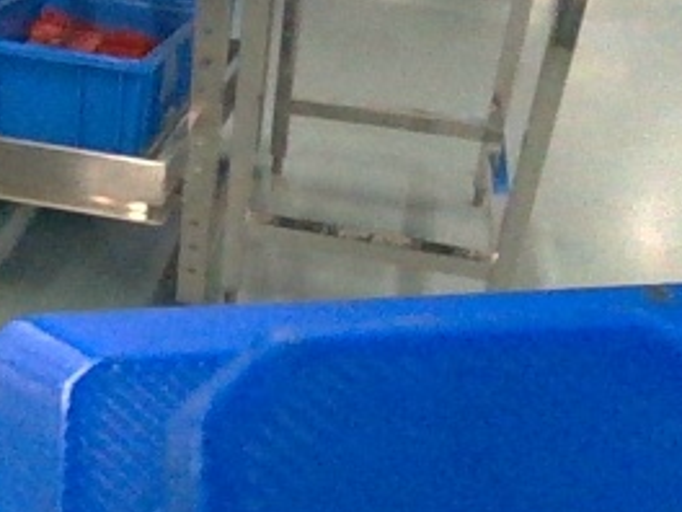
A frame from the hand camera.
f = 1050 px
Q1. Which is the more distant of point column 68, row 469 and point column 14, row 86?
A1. Point column 14, row 86

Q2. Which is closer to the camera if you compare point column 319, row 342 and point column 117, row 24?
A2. Point column 319, row 342

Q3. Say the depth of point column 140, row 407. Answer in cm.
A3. 7cm

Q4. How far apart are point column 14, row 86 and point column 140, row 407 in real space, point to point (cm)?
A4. 161cm

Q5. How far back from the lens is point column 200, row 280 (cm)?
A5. 182cm

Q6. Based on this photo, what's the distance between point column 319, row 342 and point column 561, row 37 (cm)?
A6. 160cm

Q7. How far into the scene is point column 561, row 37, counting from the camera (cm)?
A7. 160cm

